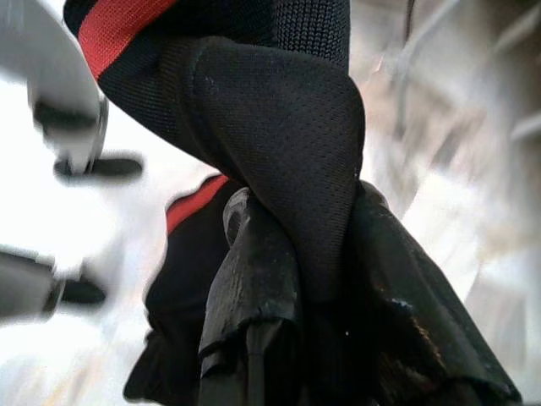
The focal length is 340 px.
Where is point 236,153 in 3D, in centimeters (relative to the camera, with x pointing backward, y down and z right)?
(-6.8, -0.9, -0.7)

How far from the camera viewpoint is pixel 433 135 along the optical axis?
110.1 cm

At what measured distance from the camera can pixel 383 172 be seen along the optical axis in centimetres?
101.5

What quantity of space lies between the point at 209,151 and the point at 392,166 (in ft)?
3.367

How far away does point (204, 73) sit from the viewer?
69 millimetres

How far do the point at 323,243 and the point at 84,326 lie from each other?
813 millimetres

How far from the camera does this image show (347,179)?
0.065m

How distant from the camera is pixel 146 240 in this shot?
0.791 m

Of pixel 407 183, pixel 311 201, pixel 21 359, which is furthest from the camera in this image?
pixel 407 183

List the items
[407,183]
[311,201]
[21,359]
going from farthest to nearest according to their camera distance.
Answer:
[407,183] > [21,359] > [311,201]

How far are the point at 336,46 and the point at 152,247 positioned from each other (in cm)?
78.4

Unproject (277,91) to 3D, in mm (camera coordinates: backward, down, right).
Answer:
(-65, -20, 1)

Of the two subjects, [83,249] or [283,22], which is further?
[83,249]

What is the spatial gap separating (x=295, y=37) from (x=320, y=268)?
0.047m

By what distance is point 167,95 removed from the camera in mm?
81

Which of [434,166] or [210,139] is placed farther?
[434,166]

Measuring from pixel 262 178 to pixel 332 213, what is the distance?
0.014 metres

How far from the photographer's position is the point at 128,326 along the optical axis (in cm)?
74.2

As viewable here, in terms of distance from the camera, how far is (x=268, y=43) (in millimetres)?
72

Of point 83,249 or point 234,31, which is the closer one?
point 234,31

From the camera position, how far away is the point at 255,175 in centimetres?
6.6

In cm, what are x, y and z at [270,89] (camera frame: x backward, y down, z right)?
(-6.5, -2.1, 0.0)

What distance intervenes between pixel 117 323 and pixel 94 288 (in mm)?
89
